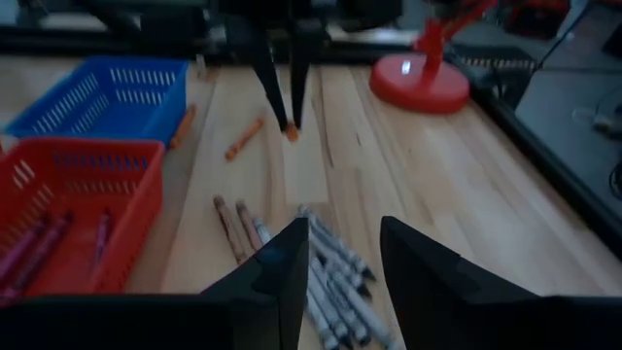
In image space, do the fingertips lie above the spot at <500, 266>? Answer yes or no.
yes
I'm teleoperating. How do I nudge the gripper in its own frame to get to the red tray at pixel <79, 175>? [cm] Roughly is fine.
left 21 cm, down 4 cm, forward 15 cm
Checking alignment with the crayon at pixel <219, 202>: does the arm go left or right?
left
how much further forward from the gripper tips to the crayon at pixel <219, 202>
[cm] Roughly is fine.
around 16 cm
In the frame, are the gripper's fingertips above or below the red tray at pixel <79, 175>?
below
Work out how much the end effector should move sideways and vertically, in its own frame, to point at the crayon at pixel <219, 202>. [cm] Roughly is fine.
left 10 cm, down 7 cm
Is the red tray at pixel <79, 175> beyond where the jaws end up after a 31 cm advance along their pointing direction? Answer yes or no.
no
